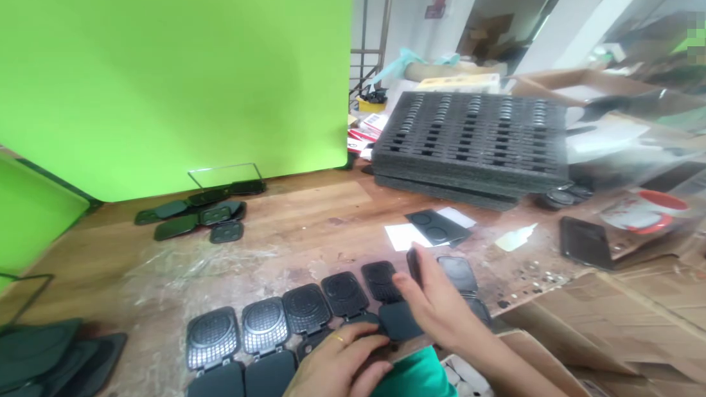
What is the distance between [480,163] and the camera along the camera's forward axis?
1.236ft

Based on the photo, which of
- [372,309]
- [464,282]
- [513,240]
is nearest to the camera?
[372,309]

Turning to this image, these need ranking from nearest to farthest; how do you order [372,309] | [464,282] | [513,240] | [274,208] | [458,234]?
[372,309] → [464,282] → [513,240] → [458,234] → [274,208]

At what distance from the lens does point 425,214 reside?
491mm

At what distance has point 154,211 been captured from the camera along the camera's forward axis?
471mm

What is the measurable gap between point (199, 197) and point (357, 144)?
536mm

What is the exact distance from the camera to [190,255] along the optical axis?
0.380 metres

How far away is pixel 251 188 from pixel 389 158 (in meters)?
0.361

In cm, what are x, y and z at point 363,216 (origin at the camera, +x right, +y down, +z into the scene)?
(2.7, 5.7, 48.0)

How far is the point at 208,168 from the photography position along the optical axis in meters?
0.507

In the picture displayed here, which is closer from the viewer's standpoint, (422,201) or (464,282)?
(464,282)

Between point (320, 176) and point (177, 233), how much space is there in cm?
37.7

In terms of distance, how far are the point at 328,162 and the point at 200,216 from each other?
1.191 ft

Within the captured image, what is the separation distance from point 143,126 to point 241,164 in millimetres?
190

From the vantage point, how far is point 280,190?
556 mm

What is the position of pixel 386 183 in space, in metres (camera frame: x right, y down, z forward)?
(0.090, -0.054, 0.554)

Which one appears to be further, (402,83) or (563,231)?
(402,83)

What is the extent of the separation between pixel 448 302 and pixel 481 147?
1.201ft

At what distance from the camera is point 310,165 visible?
1.976 feet

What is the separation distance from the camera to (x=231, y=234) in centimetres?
42.1

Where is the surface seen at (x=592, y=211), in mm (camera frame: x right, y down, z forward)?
(637, 46, 530)

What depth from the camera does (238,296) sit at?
1.045 ft

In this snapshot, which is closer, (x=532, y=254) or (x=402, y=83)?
(x=532, y=254)
